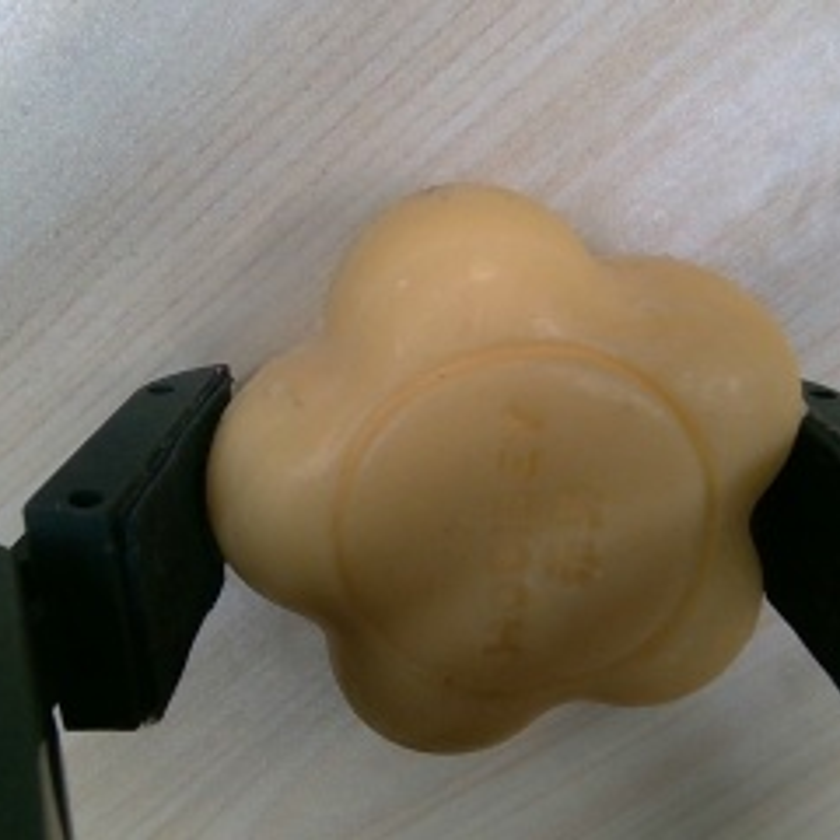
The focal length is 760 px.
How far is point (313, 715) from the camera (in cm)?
12.5
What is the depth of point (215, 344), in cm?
10.5
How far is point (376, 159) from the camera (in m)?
0.10
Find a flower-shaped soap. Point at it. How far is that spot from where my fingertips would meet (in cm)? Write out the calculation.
Where the fingertips would meet: pixel (498, 434), depth ≈ 11.2 cm
Flower-shaped soap: pixel (495, 463), depth ≈ 7.3 cm
Ahead = object depth - fingertip depth = 7.3 - 11.2 = -3.9 cm
Right of the fingertips ≈ -0.4 cm
Down from the fingertips ≈ 0.2 cm
Distance = sqrt(ahead^2 + right^2 + down^2) = sqrt((-3.9)^2 + (-0.4)^2 + 0.2^2) = 3.9 cm
